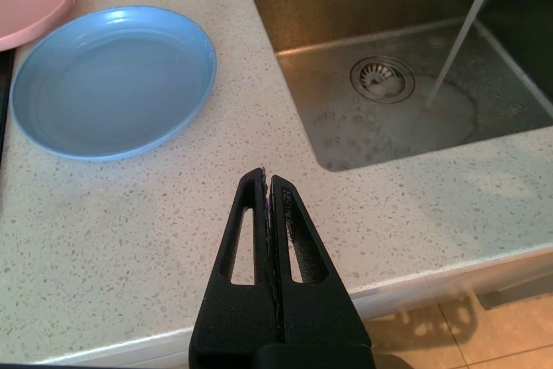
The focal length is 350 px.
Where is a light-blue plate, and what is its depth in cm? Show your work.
Position in the image: (115, 77)
Edge pixels: (12, 110), (215, 57)
Span in pixels = √((215 − 12)² + (110 − 57)²) = 210 px
Actual span ≈ 19.7 cm
Distance = focal length × actual span / span in pixels = 350 × 19.7 / 210 = 32.8 cm
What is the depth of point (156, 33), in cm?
37.1
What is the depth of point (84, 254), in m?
0.270
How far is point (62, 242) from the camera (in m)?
0.276
